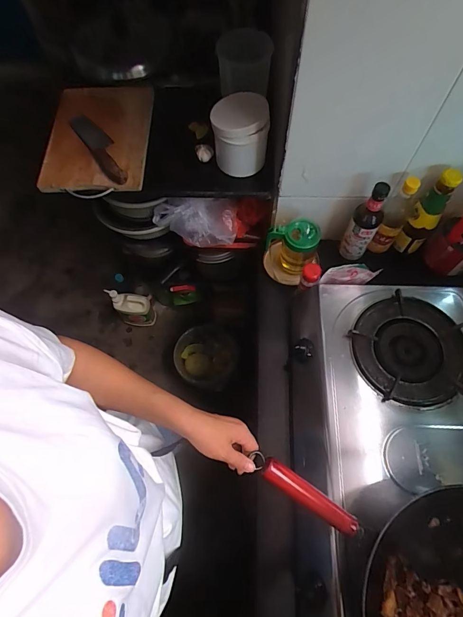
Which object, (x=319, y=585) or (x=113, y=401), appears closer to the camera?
(x=113, y=401)

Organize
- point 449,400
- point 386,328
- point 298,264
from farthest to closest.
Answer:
point 298,264, point 386,328, point 449,400

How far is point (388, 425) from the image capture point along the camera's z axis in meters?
0.69

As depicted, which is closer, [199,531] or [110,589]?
[110,589]

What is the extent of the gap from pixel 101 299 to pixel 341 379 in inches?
50.88

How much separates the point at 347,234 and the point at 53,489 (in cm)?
79.8

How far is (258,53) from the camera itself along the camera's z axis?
2.606 ft

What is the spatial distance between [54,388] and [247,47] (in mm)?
826

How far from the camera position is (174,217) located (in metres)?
0.99

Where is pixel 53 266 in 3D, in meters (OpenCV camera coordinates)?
(-0.874, -0.206, 1.767)

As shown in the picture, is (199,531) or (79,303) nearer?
(199,531)

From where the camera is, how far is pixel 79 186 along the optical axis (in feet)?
2.85

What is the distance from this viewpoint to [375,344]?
78.9 centimetres

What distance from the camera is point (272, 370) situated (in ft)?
3.08

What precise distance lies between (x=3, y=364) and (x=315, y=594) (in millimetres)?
621

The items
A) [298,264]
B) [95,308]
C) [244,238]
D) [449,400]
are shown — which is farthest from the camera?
[95,308]

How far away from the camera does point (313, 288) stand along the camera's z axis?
866mm

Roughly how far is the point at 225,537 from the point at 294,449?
1.869ft

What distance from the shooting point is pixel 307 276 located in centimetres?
81.4

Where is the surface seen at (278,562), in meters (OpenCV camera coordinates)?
(0.144, 0.775, 1.096)

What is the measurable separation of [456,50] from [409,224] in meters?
0.36

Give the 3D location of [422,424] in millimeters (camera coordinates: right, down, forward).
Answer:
(363, 220, 683)

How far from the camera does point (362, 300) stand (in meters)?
0.79
